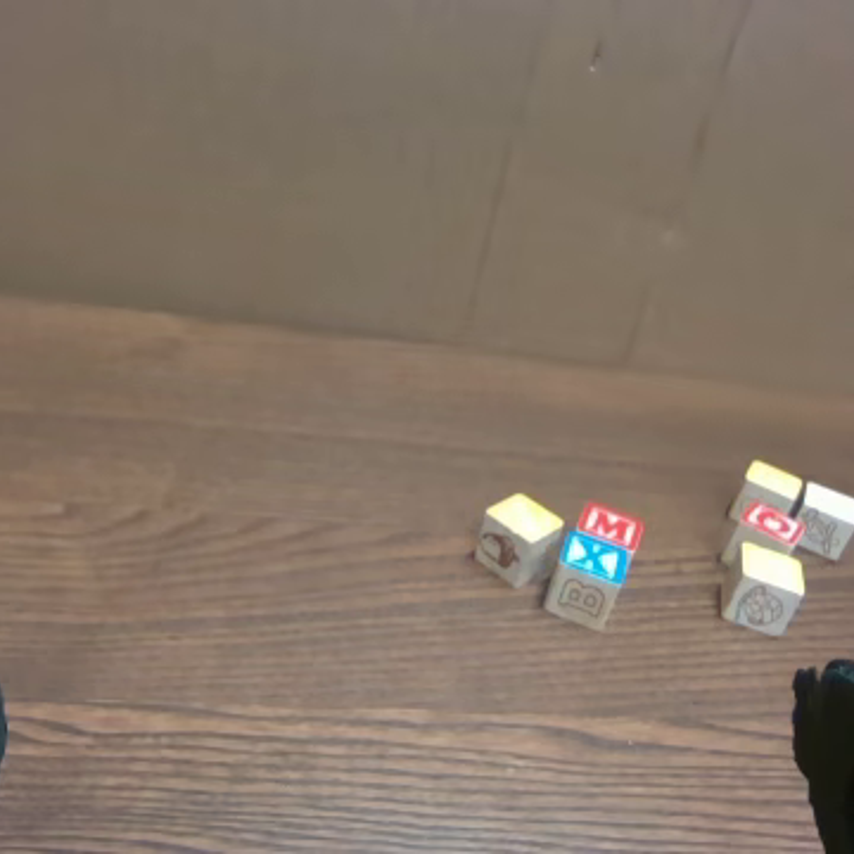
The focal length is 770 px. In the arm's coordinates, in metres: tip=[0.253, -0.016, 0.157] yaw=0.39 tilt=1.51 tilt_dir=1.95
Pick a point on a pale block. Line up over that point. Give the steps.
Pale block: at (765, 580)
Spot straight below the gripper: below the picture
Error right in the picture ≈ 0.210 m
Error up in the picture ≈ 0.222 m
Picture right, in the arm's axes = (cos(yaw), sin(yaw)) = (cos(0.39), sin(0.39)) = (0.925, 0.380)
Picture up, in the arm's axes = (-sin(yaw), cos(yaw)) = (-0.380, 0.925)
Move = error right × picture right + error up × picture up = 0.210 × (0.925, 0.380) + 0.222 × (-0.380, 0.925) = (0.110, 0.285) m
New position = tip + move = (0.253, -0.016) + (0.110, 0.285) = (0.363, 0.269) m
Length of the move = √(0.110² + 0.285²) = 0.305 m
Lined up to begin with (within 0.02 m)? 0.305 ≥ 0.02, so no
